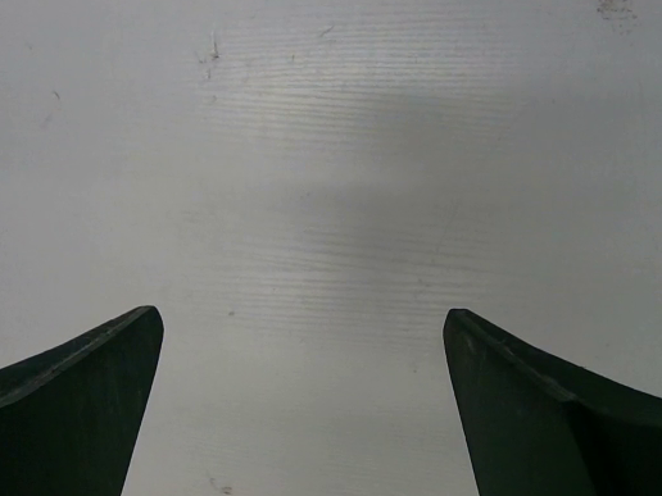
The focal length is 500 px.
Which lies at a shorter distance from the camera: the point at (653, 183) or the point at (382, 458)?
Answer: point at (653, 183)
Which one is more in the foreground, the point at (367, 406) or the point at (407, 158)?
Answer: point at (407, 158)
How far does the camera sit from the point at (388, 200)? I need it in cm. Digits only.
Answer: 26.9
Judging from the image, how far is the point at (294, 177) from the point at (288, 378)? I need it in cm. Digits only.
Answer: 12.2
